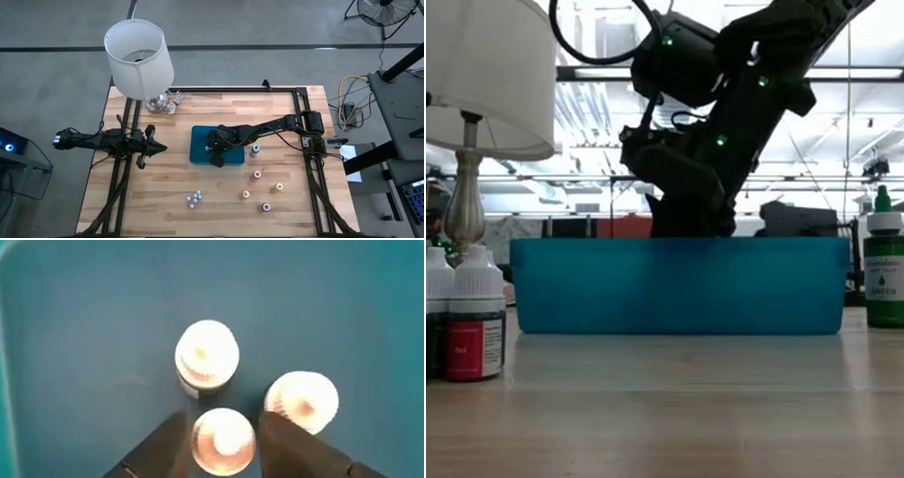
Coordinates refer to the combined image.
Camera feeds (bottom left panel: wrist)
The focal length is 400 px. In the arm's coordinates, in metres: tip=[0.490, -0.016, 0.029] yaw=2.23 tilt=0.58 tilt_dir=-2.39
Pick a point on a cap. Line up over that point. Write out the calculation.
Cap: at (224, 442)
Spot straight below the gripper: (231, 435)
Offset right in the picture: about -0.003 m
Offset up in the picture: about -0.002 m
Picture right, in the arm's axes = (cos(yaw), sin(yaw)) = (cos(2.23), sin(2.23)) = (-0.612, 0.790)
Picture up, in the arm's axes = (-sin(yaw), cos(yaw)) = (-0.790, -0.612)
Move = offset right * picture right + offset up * picture up = -0.003 * (-0.612, 0.790) + (-0.002) * (-0.790, -0.612) = (0.003, -0.001) m
Goal = tip + move = (0.490, -0.016) + (0.003, -0.001) = (0.493, -0.017) m
Distance to move = sqrt(0.003^2 + (-0.001)^2) = 0.003 m
Lined up already (within 0.02 m)? 0.003 < 0.02, so yes
